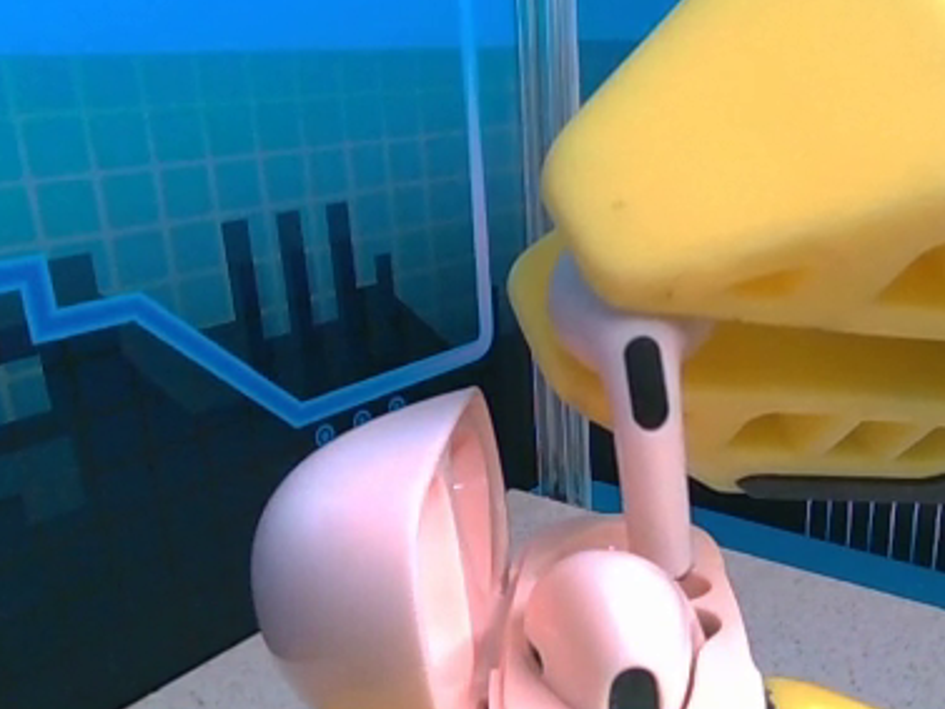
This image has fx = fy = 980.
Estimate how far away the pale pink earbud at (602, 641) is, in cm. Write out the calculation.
Real span ~ 1.3 cm
Edge pixels: (527, 641), (698, 641)
Apparent span = 698 - 527 = 171 px
Distance = focal length * real span / apparent span = 980 * 1.3 / 171 = 7.5 cm
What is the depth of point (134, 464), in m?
0.613
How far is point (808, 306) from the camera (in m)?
0.077
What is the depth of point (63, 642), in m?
0.591
